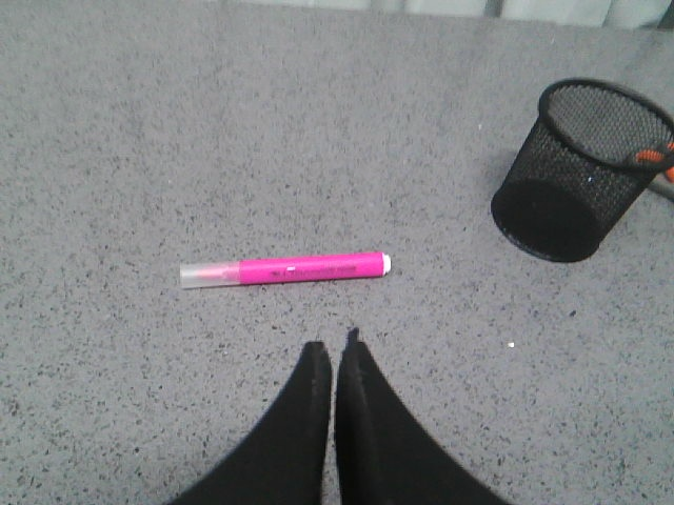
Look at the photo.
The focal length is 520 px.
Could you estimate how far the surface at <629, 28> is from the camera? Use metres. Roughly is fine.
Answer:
About 0.63 metres.
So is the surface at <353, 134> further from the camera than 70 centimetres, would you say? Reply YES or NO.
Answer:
NO
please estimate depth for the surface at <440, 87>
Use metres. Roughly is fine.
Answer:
Roughly 0.50 metres from the viewpoint.
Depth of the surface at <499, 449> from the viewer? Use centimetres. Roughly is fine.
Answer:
28 centimetres.
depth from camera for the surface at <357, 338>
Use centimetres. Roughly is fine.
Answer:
Looks like 31 centimetres.
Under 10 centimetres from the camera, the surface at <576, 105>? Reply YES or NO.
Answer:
NO
